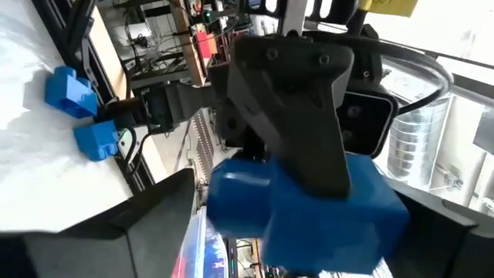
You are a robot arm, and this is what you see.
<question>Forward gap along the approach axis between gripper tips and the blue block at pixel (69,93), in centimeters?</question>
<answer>24.2</answer>
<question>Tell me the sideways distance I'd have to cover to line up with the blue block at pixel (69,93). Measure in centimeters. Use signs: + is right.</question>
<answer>-24.9</answer>
